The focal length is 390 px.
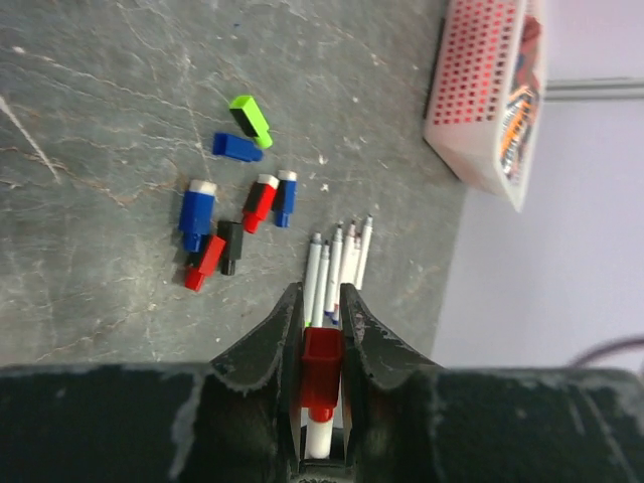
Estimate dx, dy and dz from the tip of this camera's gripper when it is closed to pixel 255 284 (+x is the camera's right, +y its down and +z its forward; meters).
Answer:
(-0.051, 0.012, 0.136)

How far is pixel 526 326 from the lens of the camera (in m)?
0.725

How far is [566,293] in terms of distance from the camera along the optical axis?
27.64 inches

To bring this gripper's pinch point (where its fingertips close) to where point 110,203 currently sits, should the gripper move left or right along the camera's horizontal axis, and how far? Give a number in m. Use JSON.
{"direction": "left", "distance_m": 0.101}

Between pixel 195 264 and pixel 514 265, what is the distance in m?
0.682

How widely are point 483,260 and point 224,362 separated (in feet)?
2.539

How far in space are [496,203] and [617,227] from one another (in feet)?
0.672

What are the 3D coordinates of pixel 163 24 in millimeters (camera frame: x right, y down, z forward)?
(-82, -107, 193)

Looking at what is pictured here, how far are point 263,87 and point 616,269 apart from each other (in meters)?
0.696

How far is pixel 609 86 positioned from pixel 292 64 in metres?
0.691

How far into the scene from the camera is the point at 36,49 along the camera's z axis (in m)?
0.151

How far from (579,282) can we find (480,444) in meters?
0.797

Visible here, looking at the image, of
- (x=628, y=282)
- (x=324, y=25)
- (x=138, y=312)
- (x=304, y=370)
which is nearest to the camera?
(x=304, y=370)

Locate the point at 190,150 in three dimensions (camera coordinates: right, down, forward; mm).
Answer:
(-77, -51, 219)

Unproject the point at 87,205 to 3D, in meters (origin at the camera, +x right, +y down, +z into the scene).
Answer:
(-0.109, -0.016, 0.177)

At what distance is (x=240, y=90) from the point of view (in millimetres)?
242

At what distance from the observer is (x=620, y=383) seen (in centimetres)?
3.4

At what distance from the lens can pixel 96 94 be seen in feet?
0.563

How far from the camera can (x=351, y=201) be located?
1.268 feet

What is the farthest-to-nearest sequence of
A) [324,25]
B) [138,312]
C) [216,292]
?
[324,25]
[216,292]
[138,312]

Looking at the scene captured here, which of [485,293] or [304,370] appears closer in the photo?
[304,370]

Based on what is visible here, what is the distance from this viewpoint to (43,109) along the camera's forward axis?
0.512 ft

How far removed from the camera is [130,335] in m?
0.206

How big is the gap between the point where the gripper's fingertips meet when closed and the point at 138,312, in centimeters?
11.6

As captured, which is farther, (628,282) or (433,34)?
(628,282)

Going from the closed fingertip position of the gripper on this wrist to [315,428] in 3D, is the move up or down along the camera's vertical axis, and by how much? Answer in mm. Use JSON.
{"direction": "down", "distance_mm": 45}

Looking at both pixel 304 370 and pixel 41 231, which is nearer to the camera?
pixel 304 370
